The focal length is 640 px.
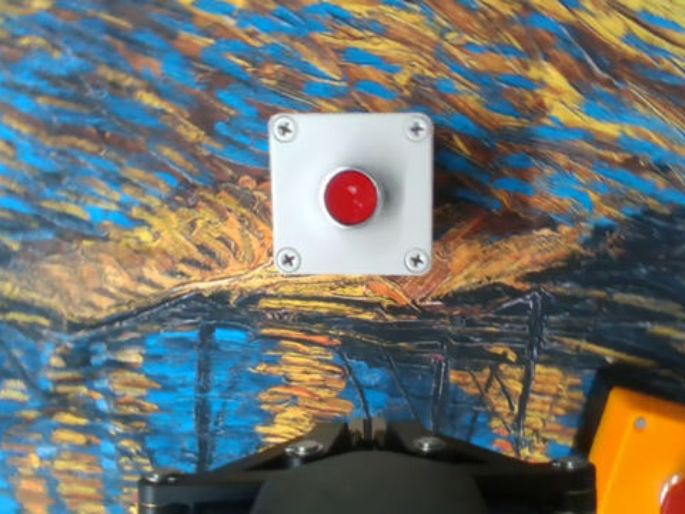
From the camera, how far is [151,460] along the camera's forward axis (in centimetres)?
41.1

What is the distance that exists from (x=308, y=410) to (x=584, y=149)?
22.4cm

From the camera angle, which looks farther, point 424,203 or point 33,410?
point 33,410

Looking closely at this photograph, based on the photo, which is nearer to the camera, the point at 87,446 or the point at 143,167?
the point at 143,167

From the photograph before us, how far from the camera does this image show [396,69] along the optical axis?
364mm

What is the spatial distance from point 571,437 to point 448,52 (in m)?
0.24

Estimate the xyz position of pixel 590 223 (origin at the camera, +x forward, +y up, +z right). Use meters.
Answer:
(0.367, 0.019, 0.144)

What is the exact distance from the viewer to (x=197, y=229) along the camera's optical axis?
0.39 m

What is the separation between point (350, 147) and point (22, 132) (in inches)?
8.43

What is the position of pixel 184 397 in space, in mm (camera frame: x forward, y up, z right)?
(405, -86, -97)

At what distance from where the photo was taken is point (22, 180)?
0.39 metres

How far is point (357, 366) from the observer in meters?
0.39

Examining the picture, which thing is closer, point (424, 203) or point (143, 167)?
point (424, 203)

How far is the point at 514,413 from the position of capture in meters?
0.39

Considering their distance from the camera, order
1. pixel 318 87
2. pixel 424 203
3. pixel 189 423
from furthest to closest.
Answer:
pixel 189 423, pixel 318 87, pixel 424 203

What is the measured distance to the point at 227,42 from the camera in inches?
14.55

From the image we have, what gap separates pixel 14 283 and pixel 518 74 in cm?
32.2

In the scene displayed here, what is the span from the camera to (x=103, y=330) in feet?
1.31

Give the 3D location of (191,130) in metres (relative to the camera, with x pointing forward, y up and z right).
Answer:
(0.379, 0.073, -0.087)

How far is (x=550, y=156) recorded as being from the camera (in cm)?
36.3

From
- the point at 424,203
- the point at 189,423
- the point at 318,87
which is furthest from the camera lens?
the point at 189,423

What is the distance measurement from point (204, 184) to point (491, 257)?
174mm

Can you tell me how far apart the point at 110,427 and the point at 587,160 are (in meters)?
0.33
